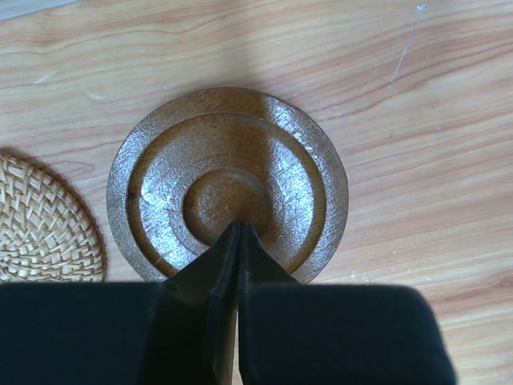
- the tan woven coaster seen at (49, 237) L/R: Left.
